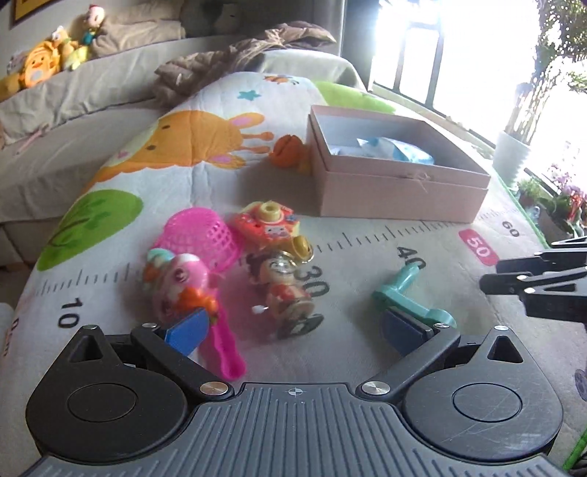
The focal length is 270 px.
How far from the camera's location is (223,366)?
0.154m

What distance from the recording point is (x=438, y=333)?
3.32 inches

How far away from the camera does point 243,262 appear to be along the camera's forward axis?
0.734 ft

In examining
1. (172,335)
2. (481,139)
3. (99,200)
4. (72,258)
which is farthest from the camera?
(481,139)

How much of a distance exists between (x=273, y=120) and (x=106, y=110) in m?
0.965

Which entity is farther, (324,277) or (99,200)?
(99,200)

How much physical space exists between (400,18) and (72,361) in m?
3.853

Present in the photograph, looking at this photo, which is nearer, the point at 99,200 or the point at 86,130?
the point at 99,200

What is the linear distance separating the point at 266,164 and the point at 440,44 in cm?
297.8

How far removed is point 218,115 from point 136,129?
439 millimetres

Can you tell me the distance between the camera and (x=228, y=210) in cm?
28.0

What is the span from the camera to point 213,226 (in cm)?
21.2

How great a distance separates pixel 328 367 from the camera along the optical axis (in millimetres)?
162

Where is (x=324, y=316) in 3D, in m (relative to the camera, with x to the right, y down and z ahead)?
(0.022, 0.054, 0.192)

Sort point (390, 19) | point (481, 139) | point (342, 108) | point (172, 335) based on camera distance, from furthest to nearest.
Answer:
1. point (390, 19)
2. point (481, 139)
3. point (342, 108)
4. point (172, 335)

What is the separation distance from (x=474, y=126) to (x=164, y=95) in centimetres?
261.3

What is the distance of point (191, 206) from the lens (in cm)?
28.2

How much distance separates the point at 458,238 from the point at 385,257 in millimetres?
106

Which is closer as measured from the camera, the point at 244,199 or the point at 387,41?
the point at 244,199

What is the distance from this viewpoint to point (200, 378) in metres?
0.065

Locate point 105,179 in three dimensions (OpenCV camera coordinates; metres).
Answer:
(-0.266, -0.089, 0.315)

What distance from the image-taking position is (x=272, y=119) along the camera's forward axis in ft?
1.507

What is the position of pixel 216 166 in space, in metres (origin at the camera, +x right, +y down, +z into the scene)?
(-0.105, -0.103, 0.352)
